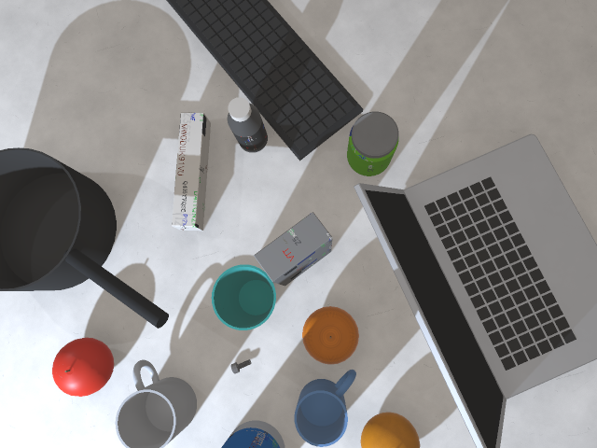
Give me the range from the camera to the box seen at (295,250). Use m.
0.553 m

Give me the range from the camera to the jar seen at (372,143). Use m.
0.637 m

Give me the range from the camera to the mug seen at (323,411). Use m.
0.680 m

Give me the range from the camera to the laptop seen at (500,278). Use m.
0.686 m

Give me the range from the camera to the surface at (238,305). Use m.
0.701 m

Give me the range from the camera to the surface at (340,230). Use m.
0.725 m

